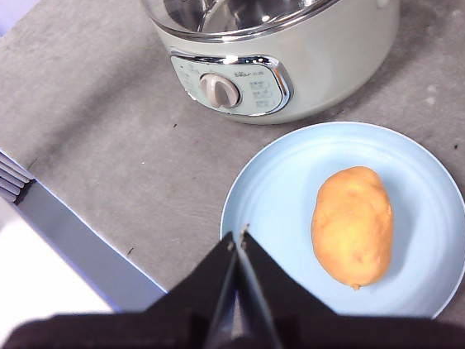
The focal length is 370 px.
[request] Is the potato @ (353, 212) small enough across to fit a 10 cm opening? True or false?
[reply] True
[request] Which is nearest the camera out of the potato @ (353, 212) and the plate @ (272, 194)?
[reply] Going with the potato.
[request] Need the potato @ (353, 212)'s length. [centimeters]
[reply] Somewhere around 9.0 cm.
